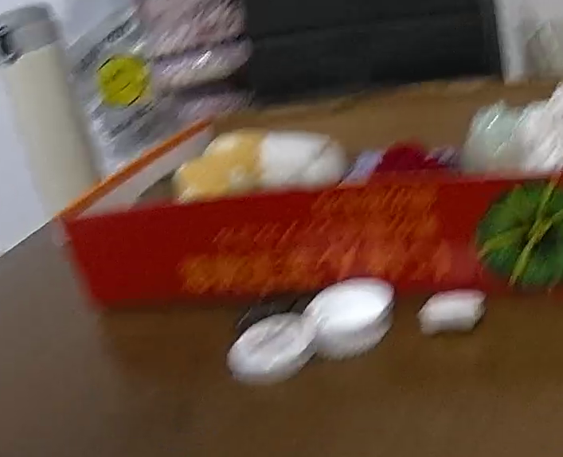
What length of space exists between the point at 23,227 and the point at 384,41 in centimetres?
84.0

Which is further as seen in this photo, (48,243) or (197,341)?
(48,243)

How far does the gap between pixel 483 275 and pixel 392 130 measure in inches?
9.20

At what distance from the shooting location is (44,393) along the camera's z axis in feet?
1.029

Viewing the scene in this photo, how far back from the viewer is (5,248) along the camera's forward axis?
116.8 cm

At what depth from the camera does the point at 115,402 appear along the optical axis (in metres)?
0.287

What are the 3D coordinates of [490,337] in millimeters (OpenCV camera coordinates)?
(96, 49, 259)

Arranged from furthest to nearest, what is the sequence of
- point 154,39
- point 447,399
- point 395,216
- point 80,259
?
point 154,39 > point 80,259 > point 395,216 > point 447,399

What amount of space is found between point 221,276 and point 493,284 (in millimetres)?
150

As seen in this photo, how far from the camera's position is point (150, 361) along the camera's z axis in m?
0.314

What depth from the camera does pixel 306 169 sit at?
1.526ft

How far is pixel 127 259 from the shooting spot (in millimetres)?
356

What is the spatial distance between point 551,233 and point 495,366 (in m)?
0.070

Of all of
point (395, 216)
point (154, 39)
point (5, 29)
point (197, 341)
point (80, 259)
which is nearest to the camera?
point (395, 216)

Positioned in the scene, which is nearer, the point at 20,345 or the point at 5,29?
the point at 20,345

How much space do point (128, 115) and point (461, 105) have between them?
47.8 cm

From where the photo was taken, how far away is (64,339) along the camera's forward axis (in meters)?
0.368

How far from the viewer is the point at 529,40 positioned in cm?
56.9

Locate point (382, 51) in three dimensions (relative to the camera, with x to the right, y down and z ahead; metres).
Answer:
(0.094, -0.176, 0.560)

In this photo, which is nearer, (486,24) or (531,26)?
(486,24)

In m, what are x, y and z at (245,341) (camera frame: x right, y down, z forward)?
(-0.018, 0.056, 0.290)

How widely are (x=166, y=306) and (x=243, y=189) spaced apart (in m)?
0.128

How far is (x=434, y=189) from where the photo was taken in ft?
0.886
